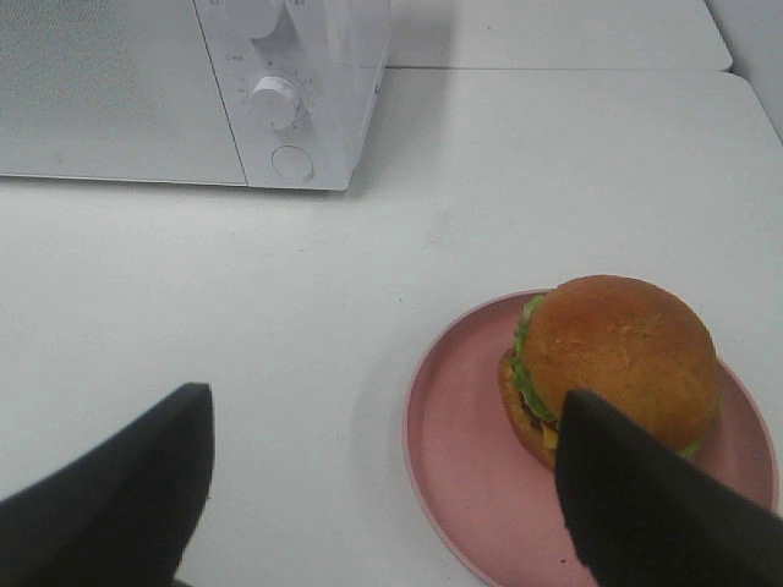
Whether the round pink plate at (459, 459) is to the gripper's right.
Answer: yep
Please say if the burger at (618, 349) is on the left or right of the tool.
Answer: right
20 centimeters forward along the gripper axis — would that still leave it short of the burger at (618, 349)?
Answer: nope
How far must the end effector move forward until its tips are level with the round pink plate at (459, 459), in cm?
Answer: 20.4 centimeters
